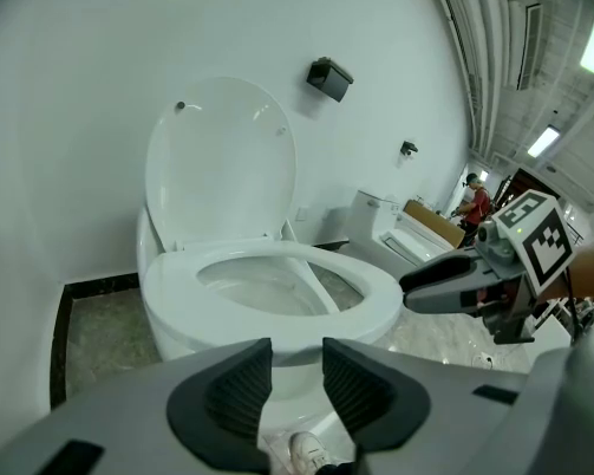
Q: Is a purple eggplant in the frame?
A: no
Q: What's the spatial distance between the lid at 222,157 and the surface at 437,119? Not visible? Then just say "unknown".
A: Estimated: 230.8 cm.
